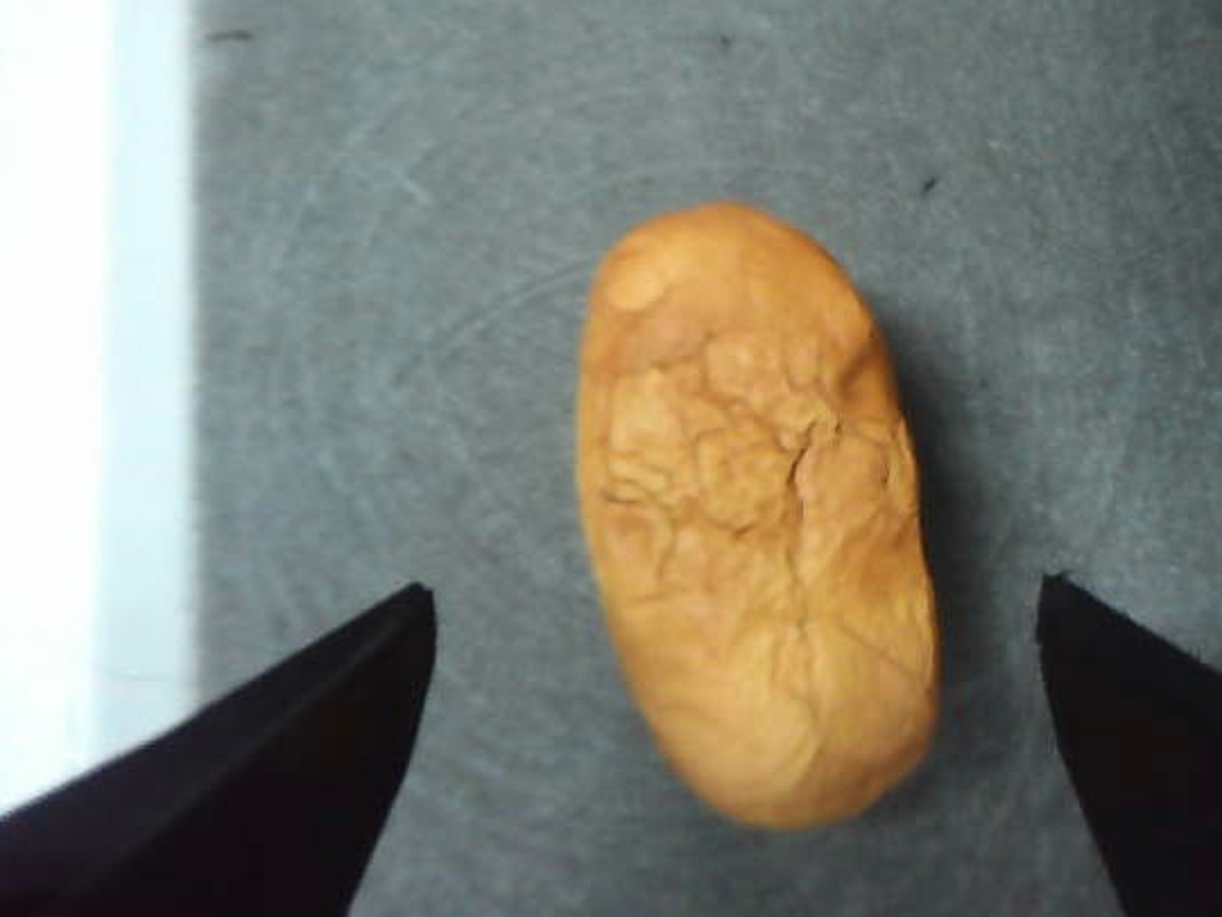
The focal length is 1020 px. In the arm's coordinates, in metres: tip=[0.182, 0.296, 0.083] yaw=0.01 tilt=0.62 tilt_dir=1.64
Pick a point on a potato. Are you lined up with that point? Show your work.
Potato: at (750, 512)
Going straight down, the gripper lands at: (746, 617)
Offset right in the image ≈ 0.000 m
Offset up in the image ≈ 0.014 m
Image right, in the arm's axes = (cos(yaw), sin(yaw)) = (cos(0.01), sin(0.01)) = (1.000, 0.010)
Image up, in the arm's axes = (-sin(yaw), cos(yaw)) = (-0.010, 1.000)
Move = offset right · image right + offset up · image up = 0.000 · (1.000, 0.010) + 0.014 · (-0.010, 1.000) = (0.000, 0.014) m
New position = tip + move = (0.182, 0.296) + (0.000, 0.014) = (0.182, 0.310) m
Length of the move = √(0.000² + 0.014²) = 0.014 m
Lined up (within 0.02 m)? 0.014 < 0.02, so yes
